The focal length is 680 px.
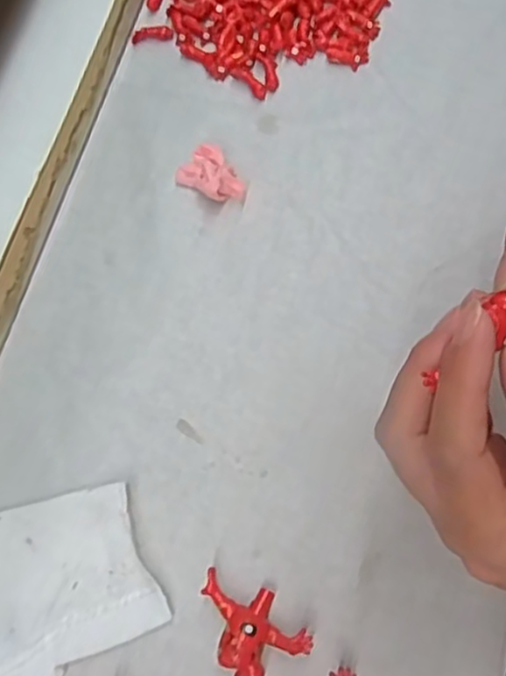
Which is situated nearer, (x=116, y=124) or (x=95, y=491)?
(x=95, y=491)

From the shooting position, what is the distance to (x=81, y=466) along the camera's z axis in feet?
1.035

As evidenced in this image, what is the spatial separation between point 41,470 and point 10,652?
2.88 inches

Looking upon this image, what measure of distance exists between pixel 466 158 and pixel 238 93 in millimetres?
127

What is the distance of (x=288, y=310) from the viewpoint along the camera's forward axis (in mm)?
322

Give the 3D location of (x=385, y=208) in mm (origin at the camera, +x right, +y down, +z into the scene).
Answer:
(67, -65, 325)

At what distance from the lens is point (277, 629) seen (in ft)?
0.920

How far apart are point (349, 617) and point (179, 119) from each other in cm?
25.7

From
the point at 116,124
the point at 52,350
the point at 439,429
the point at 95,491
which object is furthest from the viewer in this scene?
the point at 116,124

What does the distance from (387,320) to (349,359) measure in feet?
0.083

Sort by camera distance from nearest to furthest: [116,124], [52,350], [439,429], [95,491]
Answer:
[439,429] → [95,491] → [52,350] → [116,124]

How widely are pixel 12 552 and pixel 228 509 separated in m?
0.093

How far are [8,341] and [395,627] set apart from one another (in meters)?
0.219

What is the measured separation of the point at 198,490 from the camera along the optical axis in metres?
0.306

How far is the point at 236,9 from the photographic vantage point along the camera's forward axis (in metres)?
0.370

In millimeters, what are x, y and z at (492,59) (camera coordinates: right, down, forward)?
(129, -149, 342)

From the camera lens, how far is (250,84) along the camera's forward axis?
0.361 m

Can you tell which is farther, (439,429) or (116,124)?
(116,124)

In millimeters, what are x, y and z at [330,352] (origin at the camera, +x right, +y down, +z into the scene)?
(38, 6, 314)

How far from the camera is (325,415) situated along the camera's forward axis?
1.007ft

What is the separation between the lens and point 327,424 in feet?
1.004

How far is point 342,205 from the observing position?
331mm
